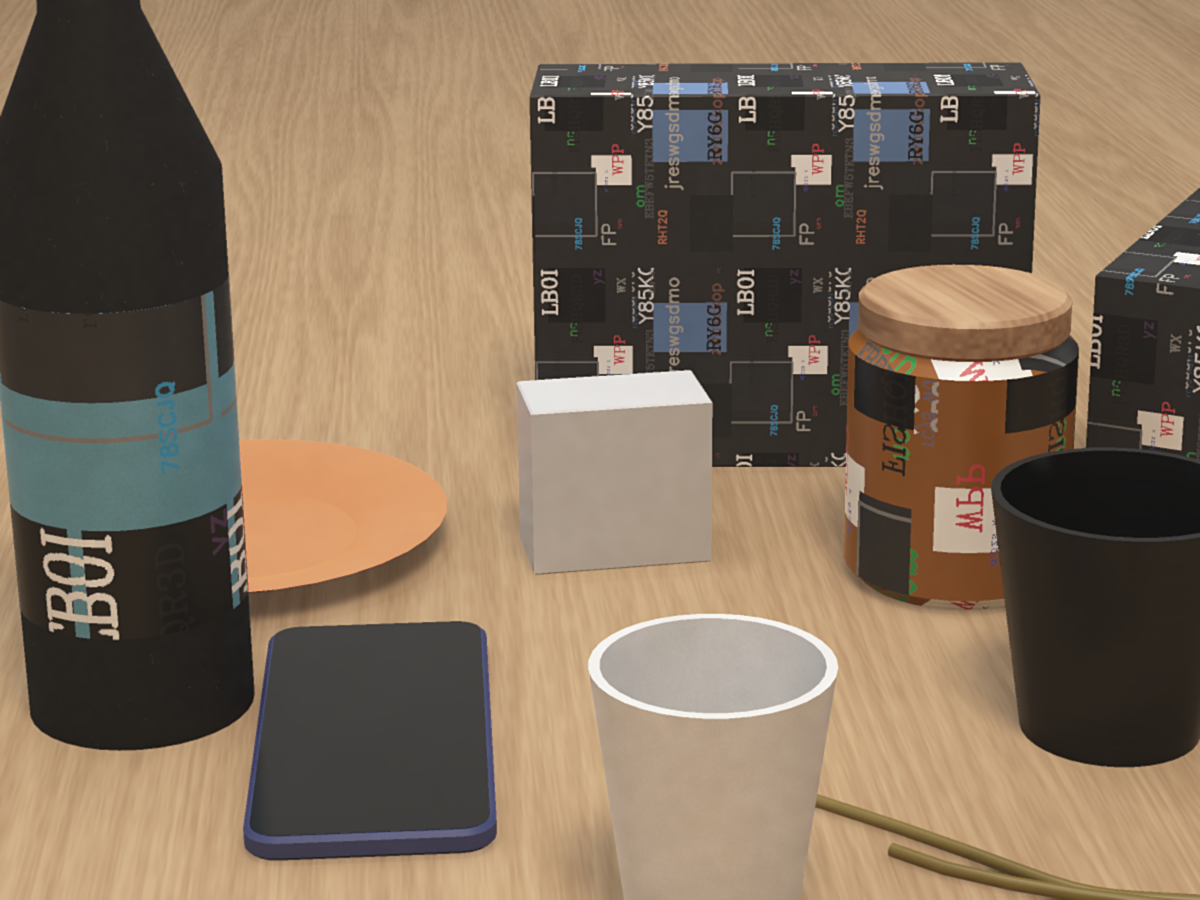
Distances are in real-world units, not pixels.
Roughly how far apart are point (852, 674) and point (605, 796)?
0.124m

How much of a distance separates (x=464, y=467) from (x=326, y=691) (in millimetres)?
241

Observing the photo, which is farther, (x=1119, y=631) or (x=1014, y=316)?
(x=1014, y=316)

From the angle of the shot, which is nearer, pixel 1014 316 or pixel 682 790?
pixel 682 790

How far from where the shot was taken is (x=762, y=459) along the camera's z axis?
1.099 m

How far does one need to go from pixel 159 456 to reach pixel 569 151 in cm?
29.1

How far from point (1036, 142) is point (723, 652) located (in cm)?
37.4

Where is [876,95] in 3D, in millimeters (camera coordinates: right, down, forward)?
(111, -142, 1045)

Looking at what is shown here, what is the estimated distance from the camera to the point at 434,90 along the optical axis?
71.44 inches

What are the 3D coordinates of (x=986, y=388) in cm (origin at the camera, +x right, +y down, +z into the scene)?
(13.7, -2.2, 92.2)

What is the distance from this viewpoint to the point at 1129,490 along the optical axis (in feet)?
2.871

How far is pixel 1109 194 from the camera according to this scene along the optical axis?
152.4 centimetres

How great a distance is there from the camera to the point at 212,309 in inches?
32.62

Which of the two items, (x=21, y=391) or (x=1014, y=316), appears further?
(x=1014, y=316)

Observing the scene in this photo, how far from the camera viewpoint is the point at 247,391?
1.203 meters

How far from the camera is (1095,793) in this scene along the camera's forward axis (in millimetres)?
821

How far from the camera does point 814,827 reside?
31.58 inches
